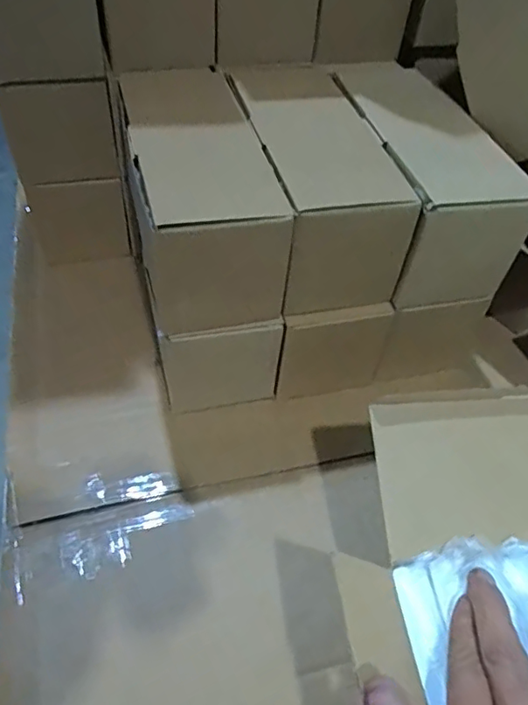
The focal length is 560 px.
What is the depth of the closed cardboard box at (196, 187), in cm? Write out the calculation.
Endpoints: (186, 70), (235, 326)
Actual size ≈ 21.3 cm
Size in the image = √((235 - 186)² + (326 - 70)²) = 261 px
Distance = focal length · actual size / size in the image = 560 · 21.3 / 261 = 45.7 cm
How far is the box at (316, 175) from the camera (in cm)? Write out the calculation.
Endpoints: (310, 68), (364, 306)
Actual size ≈ 20.8 cm
Size in the image = √((364 - 310)² + (306 - 68)²) = 244 px
Distance = focal length · actual size / size in the image = 560 · 20.8 / 244 = 47.7 cm
